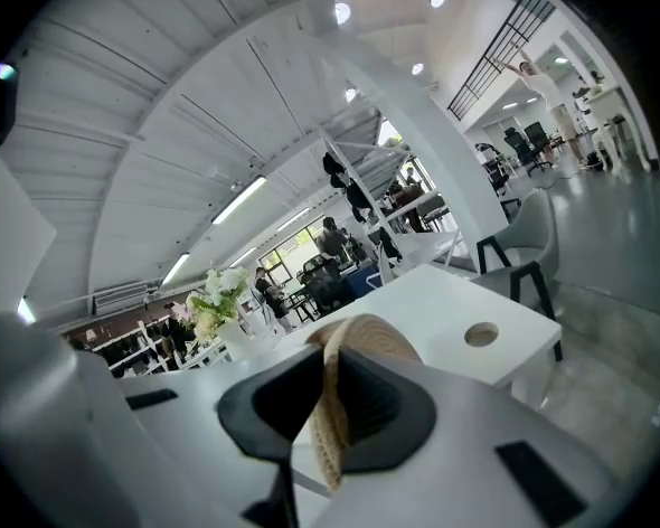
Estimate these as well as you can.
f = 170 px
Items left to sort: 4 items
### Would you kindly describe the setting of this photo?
It is a large, bright indoor space with a white ceiling, a shiny floor and several work areas.

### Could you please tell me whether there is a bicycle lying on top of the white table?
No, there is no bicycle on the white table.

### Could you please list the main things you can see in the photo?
I can see a dark gripper holding a woven tan item, a white table, a grey chair, flowers, ceiling lights and some people in the background.

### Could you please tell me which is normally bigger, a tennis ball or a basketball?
A basketball is normally bigger than a tennis ball.

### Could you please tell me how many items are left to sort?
There are 4 items left to sort.

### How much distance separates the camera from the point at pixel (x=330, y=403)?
0.09 m

